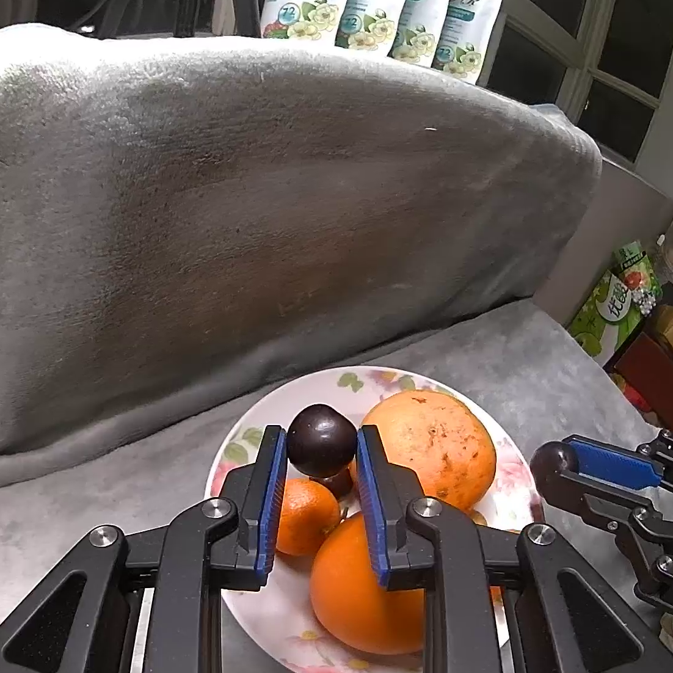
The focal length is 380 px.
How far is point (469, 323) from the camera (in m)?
0.318
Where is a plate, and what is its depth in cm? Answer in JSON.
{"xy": [275, 616], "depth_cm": 12.5}
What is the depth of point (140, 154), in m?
0.101
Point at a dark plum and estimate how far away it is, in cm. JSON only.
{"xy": [320, 434], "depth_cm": 11.5}
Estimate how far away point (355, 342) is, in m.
0.261
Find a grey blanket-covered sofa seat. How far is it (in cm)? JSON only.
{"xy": [92, 247], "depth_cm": 11.1}
